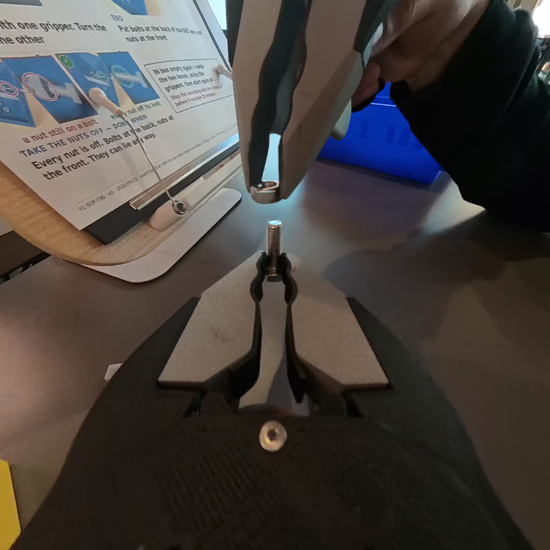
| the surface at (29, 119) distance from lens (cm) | 13 |
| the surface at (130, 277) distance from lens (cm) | 26 |
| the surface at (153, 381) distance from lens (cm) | 6 |
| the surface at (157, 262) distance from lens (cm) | 27 |
